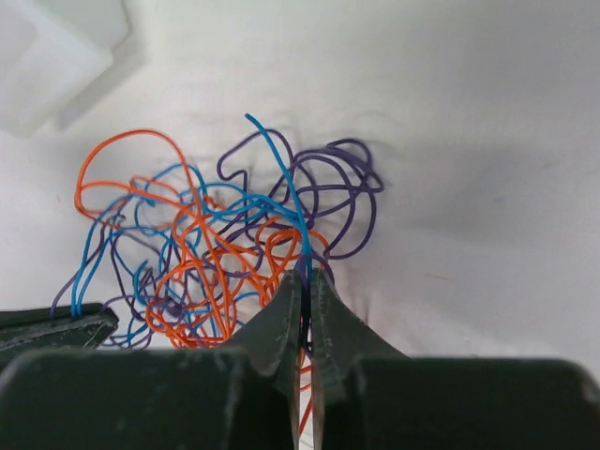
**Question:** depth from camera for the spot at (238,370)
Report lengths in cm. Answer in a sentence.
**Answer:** I'd say 3.2 centimeters.

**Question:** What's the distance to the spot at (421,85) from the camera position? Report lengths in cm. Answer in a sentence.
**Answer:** Its depth is about 14.4 centimeters.

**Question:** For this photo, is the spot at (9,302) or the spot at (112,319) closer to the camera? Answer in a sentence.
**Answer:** The nearer one is the spot at (112,319).

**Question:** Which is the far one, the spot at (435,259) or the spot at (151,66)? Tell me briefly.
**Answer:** The spot at (151,66), I'd say.

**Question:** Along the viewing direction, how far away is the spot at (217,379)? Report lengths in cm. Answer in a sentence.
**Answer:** It's 3.1 centimeters away.

